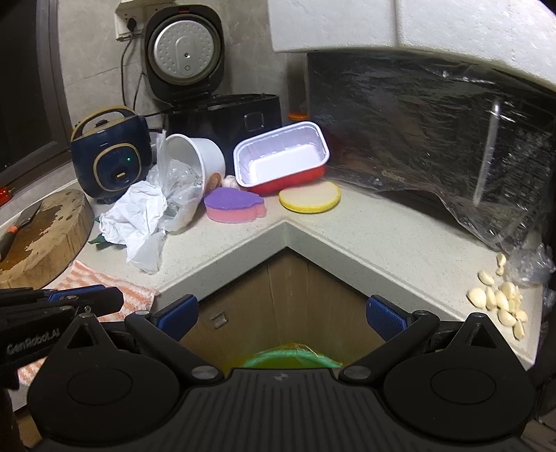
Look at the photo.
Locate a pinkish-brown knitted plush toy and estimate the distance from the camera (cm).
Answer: I can't see the pinkish-brown knitted plush toy here.
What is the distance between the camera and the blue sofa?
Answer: I don't see a blue sofa.
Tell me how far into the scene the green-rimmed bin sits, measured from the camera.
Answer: 56 cm
